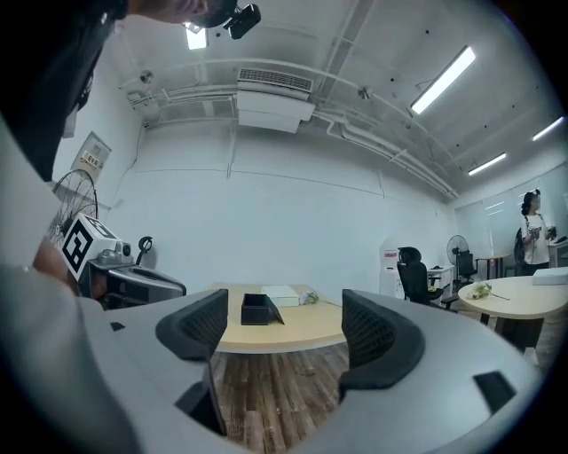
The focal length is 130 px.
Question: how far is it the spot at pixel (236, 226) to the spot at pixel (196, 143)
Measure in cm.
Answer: Roughly 149.2 cm in a straight line.

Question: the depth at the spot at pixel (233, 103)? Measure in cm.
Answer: 154.8 cm or so.

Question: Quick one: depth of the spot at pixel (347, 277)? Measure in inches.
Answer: The spot at pixel (347, 277) sits about 63.3 in away.

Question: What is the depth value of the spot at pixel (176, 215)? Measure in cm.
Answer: Somewhere near 140.2 cm.

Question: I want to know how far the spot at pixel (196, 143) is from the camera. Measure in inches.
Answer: Roughly 65.1 in.

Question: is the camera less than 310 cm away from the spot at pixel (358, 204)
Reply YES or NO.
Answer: YES

